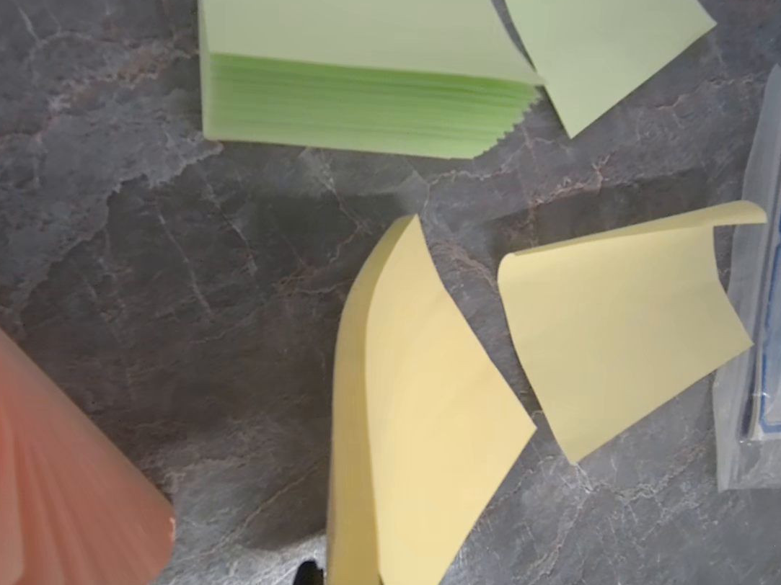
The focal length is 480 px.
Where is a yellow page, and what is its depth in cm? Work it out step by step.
Location: (625, 325)
Edge pixels: (625, 227), (669, 399)
Size in pixels = sqrt((669 - 625)^2 + (399 - 227)^2) = 178 px
Actual size ≈ 6.4 cm
Depth = focal length * actual size / size in pixels = 480 * 6.4 / 178 = 17.3 cm
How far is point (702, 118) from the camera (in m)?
0.179
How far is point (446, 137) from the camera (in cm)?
12.3
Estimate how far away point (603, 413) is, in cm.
16.9
